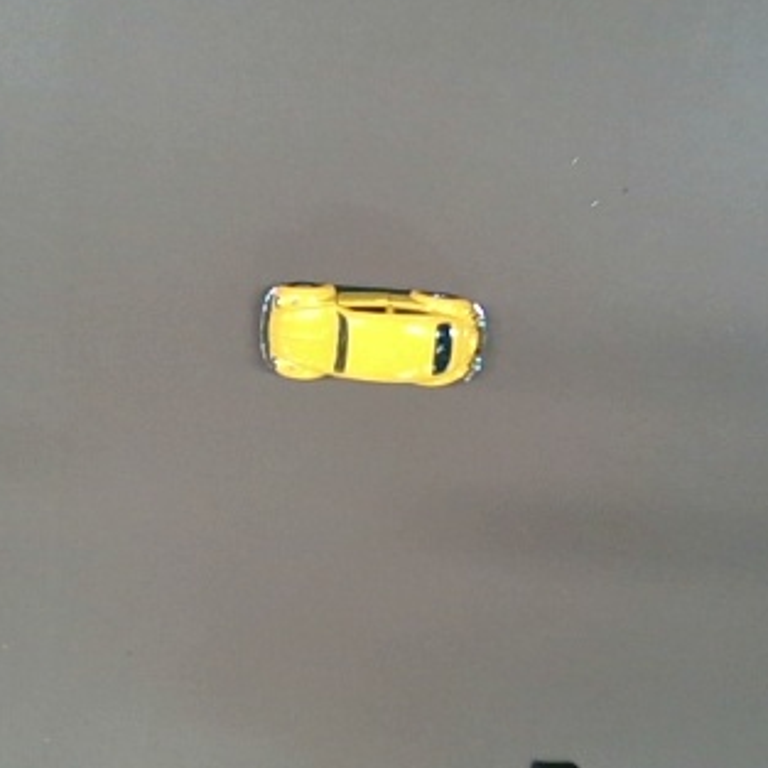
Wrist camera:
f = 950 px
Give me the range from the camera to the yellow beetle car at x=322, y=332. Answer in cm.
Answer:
Estimated at 46.0 cm.
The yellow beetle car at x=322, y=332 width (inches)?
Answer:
It measures about 1.9 in.
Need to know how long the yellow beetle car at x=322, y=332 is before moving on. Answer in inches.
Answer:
Approximately 4.4 in.
